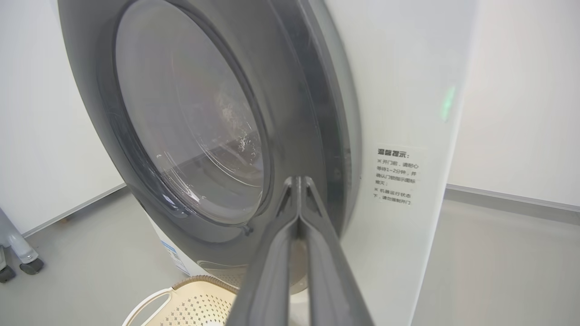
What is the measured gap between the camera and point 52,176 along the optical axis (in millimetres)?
785

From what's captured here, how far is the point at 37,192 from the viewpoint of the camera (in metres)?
0.754
